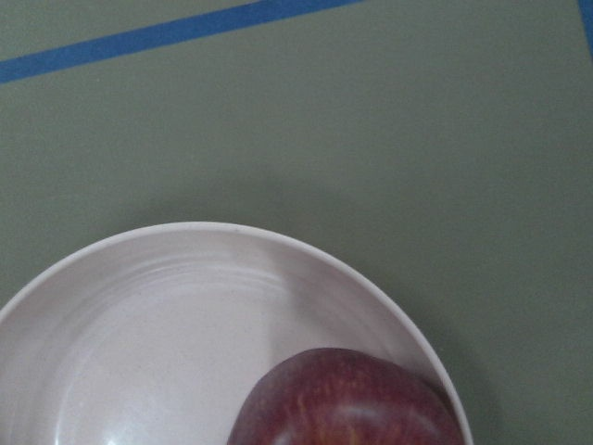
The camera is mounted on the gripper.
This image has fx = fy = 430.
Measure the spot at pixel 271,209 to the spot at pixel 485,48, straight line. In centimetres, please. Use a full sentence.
The Euclidean distance from the spot at pixel 271,209 to the spot at pixel 485,48 measures 11.2 cm.

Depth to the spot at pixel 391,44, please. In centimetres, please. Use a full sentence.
The estimated depth of the spot at pixel 391,44 from the camera is 18.1 cm.

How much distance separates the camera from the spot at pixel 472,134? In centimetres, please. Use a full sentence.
Looking through the camera, the spot at pixel 472,134 is about 17.9 cm away.

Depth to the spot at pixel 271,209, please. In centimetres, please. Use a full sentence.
The distance from the camera to the spot at pixel 271,209 comes out to 18.2 cm.

